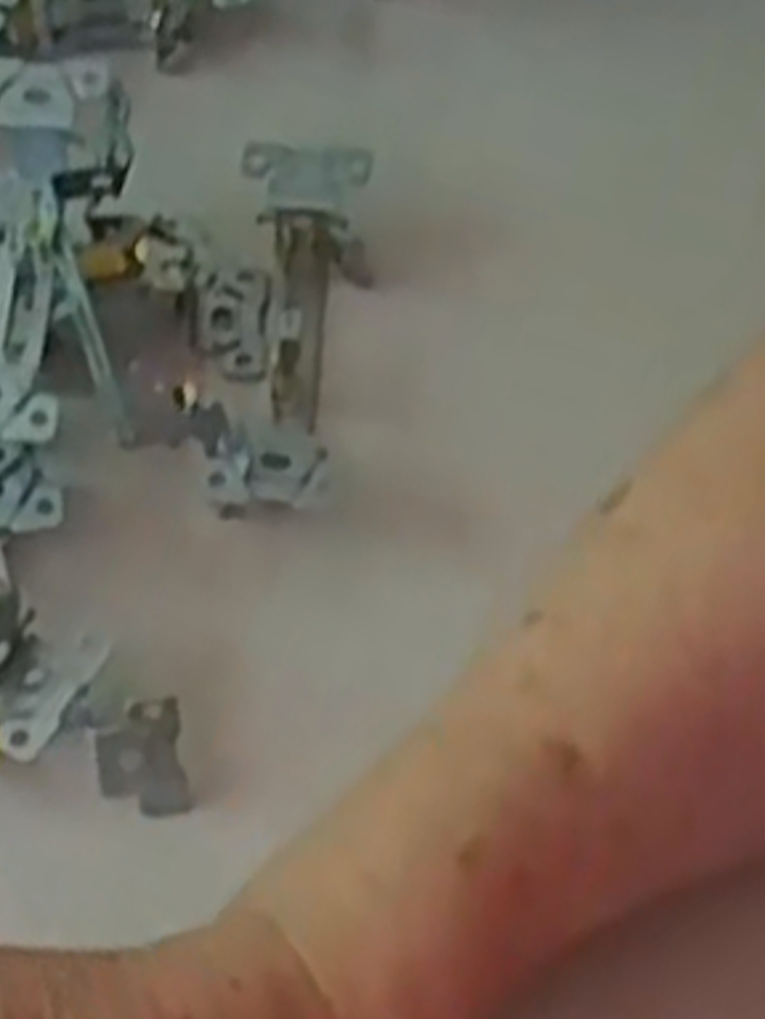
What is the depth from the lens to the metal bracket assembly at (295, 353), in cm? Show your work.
Edges: (318, 147), (252, 509)
Real size across the view ~ 8.9 cm
Apparent size = sqrt((318 - 252)**2 + (509 - 147)**2) = 368 px
Focal length ~ 1870 px
Depth = focal length * real size / apparent size = 1870 * 8.9 / 368 = 45.2 cm
